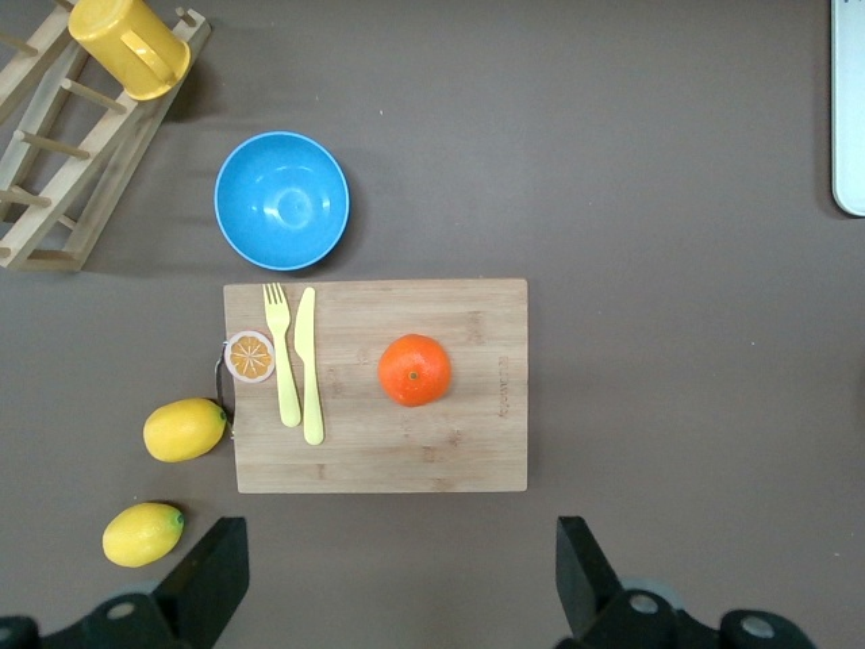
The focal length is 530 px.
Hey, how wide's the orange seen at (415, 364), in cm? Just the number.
7.1
